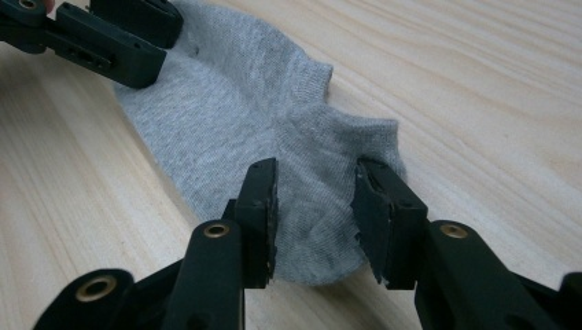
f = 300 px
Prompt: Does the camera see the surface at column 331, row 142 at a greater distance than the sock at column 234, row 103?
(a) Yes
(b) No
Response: (b)

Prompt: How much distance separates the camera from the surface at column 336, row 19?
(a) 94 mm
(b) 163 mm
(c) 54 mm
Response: (b)

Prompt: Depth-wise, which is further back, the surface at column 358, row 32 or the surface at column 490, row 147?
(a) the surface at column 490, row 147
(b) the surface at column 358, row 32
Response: (b)

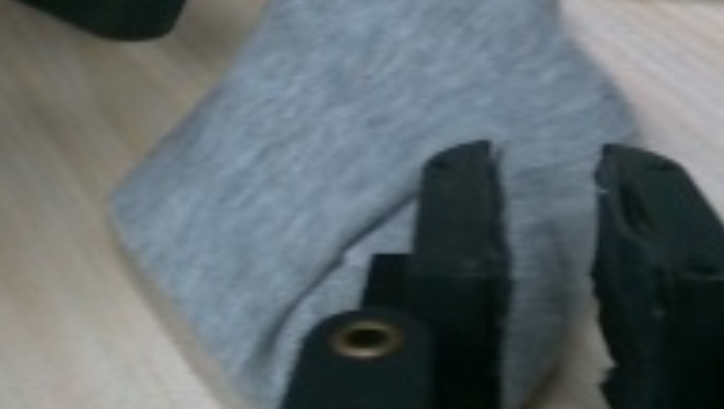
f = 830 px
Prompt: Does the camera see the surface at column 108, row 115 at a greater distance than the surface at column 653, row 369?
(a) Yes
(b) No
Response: (a)

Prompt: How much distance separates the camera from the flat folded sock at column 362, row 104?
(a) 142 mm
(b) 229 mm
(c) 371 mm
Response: (a)

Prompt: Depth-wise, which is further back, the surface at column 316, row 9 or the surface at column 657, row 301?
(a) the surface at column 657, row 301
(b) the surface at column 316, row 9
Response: (b)

